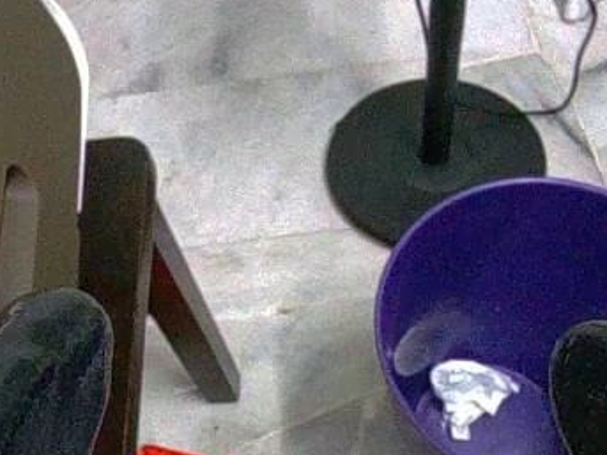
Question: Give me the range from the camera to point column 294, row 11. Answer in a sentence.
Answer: The depth is 1162 mm.

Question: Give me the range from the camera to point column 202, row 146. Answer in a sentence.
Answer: The depth is 1032 mm.

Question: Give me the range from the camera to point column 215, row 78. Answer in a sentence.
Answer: The depth is 1100 mm.

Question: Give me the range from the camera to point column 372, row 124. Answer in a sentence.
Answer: The depth is 1002 mm.

